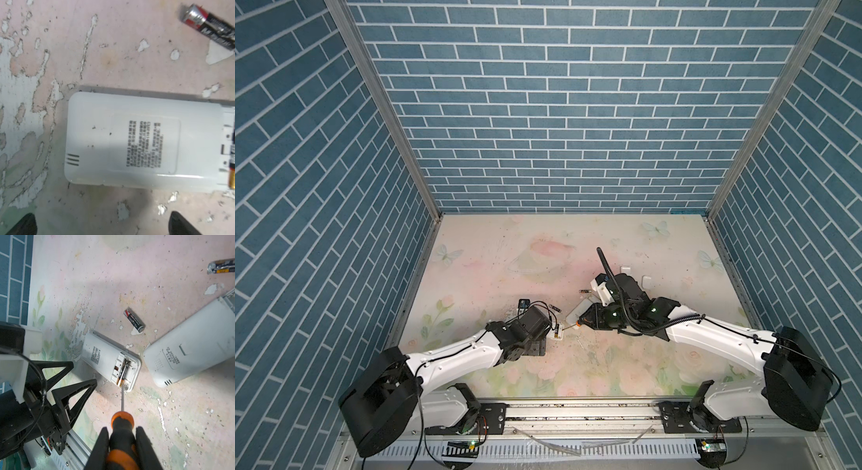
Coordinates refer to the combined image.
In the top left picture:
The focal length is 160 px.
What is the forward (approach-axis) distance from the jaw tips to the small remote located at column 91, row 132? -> About 2.1cm.
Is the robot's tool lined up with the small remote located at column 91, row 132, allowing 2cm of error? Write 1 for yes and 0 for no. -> 0
